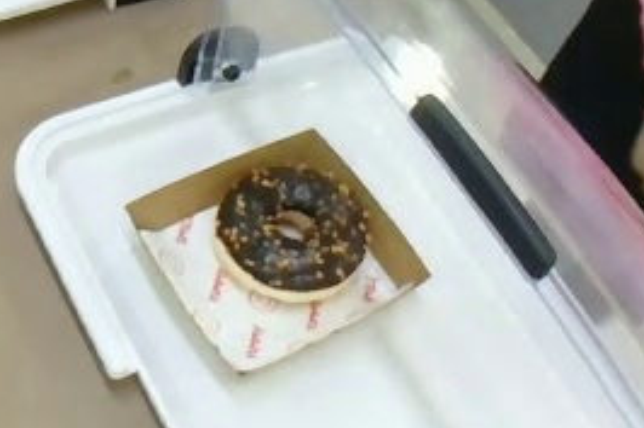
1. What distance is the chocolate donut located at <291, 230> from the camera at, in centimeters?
52.5 cm.
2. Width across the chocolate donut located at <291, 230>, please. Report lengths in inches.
3.6 in.
